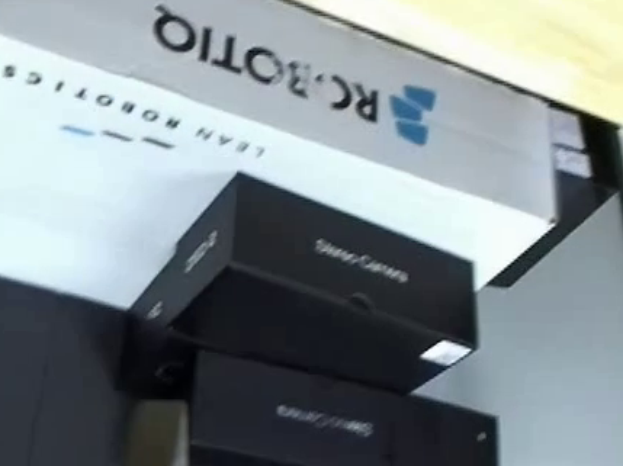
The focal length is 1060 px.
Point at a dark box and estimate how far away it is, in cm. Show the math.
Position in the image: (295, 286)
Edges: (179, 244), (465, 354)
Apparent span = √((465 - 179)² + (354 - 244)²) = 306 px
True span ≈ 21.8 cm
Depth = focal length · true span / apparent span = 1060 · 21.8 / 306 = 75.5 cm
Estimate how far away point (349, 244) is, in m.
0.734
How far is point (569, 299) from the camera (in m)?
1.182
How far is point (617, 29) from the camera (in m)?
0.422
